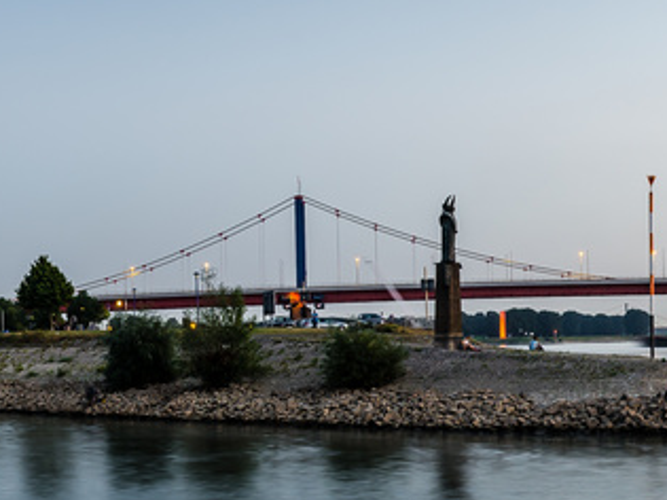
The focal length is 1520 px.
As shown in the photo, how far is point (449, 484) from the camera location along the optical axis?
40.2 metres

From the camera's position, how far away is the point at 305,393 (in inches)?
2538

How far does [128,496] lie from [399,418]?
83.6 feet

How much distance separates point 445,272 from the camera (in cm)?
7367

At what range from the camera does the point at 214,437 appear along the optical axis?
55691 mm

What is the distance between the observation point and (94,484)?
1520 inches

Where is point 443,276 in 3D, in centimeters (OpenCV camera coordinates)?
(460, 127, 7397)

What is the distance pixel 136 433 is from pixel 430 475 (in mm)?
18286

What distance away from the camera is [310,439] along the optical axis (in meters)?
54.7

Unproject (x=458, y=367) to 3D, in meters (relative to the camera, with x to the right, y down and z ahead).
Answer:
(4.65, 4.80, 65.19)

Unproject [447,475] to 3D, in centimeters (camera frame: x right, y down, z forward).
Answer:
(279, 598, 4241)

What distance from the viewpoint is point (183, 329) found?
7330 cm

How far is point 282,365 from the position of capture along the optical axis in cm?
6928

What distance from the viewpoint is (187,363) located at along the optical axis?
230 ft

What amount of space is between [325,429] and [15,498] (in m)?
25.8
